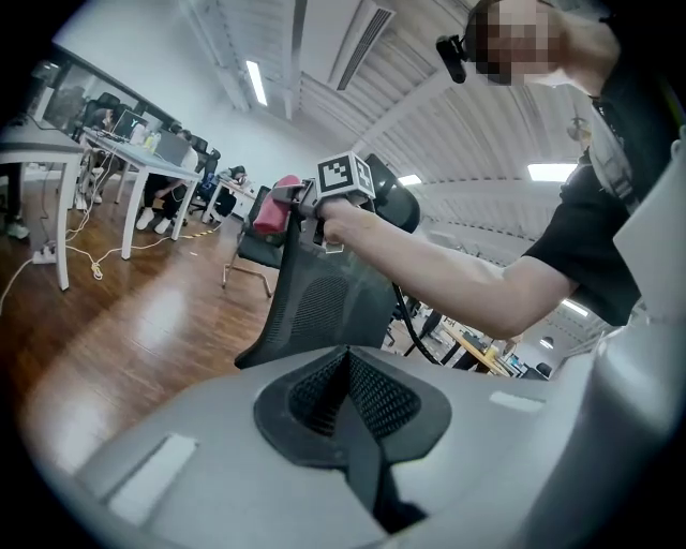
Query: Tell me how far it is between the spot at pixel (339, 310) and the spot at pixel (251, 160).
A. 13.13 metres
B. 7.28 metres
C. 4.03 metres
D. 23.69 metres
Result: C
Query: Tell me how far it is between the spot at pixel (366, 166) and the spot at pixel (239, 137).
A. 8.15 metres
B. 4.31 metres
C. 15.43 metres
D. 29.22 metres
Result: B
Query: Tell me how far it is between the spot at pixel (480, 197) and the spot at pixel (341, 297).
A. 1.82 metres
B. 0.73 metres
C. 1.15 metres
D. 2.86 metres
Result: D
Query: How far is the spot at pixel (239, 137) from me, looking through this camera?
A. 3.90 metres
B. 2.58 metres
Result: B
Query: Tell me the depth offset from the spot at pixel (341, 297) to the spot at pixel (251, 160).
A. 13.28 metres
B. 2.39 metres
C. 4.23 metres
D. 7.50 metres
Result: B
Query: How much farther from the camera is the spot at pixel (480, 197) than the spot at pixel (366, 166)?
A. 1.71 metres
B. 3.16 metres
C. 5.84 metres
D. 10.79 metres
Result: A
